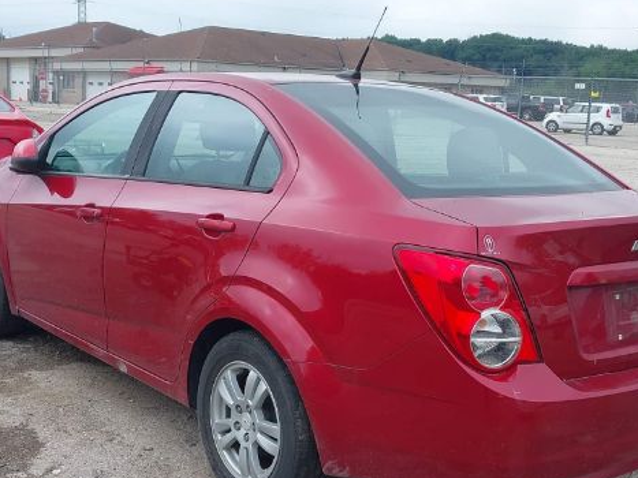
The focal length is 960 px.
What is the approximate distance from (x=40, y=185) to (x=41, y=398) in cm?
112

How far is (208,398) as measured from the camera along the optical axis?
12.5ft

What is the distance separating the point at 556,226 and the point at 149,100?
2.22m

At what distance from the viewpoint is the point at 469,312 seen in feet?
9.65

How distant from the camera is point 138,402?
4.85 meters

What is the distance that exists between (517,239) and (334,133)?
91 centimetres

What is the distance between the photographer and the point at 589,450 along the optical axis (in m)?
3.09

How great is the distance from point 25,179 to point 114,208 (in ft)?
3.71

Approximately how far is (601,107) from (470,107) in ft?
122

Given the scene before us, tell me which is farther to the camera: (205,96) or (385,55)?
(385,55)

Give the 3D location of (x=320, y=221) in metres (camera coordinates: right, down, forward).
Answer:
(0.00, -0.06, 3.33)

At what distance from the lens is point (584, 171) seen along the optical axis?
4.04 metres

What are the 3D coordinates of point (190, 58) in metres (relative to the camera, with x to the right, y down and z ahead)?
(-6.90, -9.70, 51.55)

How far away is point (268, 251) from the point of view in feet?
11.4

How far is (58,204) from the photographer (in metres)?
4.75

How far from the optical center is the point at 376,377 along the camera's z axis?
10.2ft

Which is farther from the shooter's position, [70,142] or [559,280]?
[70,142]

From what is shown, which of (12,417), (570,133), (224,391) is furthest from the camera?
(570,133)

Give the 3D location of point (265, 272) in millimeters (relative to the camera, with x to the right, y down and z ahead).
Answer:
(-193, 121, 3450)

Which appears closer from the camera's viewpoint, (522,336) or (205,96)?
(522,336)

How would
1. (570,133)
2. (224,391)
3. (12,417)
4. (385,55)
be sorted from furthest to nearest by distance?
(385,55)
(570,133)
(12,417)
(224,391)

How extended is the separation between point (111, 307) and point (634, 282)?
7.56 feet

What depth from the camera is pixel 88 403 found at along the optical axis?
15.7 feet
